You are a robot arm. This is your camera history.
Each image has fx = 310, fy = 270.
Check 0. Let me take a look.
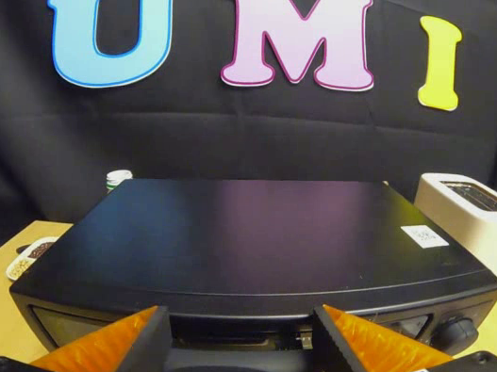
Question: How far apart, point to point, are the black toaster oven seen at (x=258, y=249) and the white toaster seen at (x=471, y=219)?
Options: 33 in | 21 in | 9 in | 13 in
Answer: 13 in

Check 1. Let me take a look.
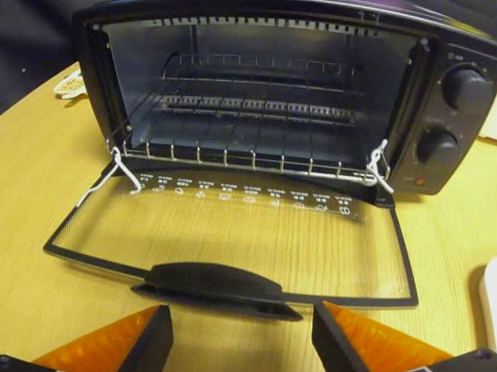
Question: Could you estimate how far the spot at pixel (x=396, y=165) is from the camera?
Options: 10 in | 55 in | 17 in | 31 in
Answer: 10 in

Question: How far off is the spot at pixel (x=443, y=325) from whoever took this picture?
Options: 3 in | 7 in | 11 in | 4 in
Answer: 7 in

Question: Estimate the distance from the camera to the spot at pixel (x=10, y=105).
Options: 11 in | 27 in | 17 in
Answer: 27 in

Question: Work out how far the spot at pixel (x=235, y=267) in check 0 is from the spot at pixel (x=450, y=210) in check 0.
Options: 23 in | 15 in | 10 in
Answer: 15 in

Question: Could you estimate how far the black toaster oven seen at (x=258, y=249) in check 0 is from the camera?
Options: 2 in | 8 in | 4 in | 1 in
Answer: 8 in

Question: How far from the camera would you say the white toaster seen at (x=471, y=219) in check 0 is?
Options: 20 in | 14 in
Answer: 14 in

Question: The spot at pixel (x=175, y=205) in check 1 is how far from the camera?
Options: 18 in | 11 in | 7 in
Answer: 11 in

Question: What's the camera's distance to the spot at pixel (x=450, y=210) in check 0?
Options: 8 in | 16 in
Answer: 16 in

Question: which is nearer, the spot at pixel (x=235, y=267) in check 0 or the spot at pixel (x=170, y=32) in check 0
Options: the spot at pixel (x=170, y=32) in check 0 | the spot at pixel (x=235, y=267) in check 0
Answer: the spot at pixel (x=235, y=267) in check 0

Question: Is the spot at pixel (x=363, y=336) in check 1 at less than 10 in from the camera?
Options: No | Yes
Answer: Yes

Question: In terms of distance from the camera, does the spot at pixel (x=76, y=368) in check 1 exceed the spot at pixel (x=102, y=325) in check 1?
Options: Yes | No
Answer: No

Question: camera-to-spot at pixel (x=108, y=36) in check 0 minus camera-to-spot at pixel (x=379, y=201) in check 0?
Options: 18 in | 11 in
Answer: 11 in

